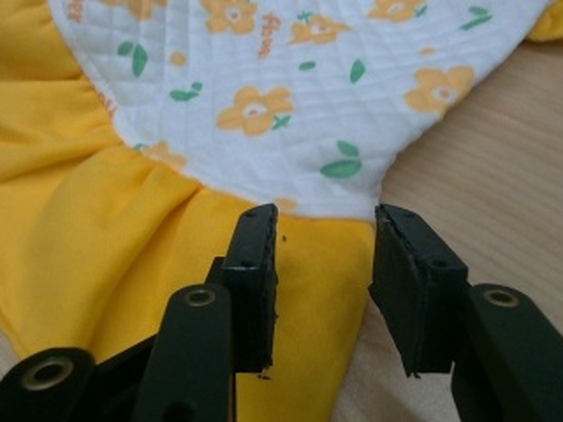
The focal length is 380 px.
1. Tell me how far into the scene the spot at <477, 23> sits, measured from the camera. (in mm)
Around 163 mm.
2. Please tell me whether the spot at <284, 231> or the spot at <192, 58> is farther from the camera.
The spot at <192, 58>.
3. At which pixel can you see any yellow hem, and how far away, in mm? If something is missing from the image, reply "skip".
<317, 264>, 97 mm
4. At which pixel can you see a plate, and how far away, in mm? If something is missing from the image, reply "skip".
skip
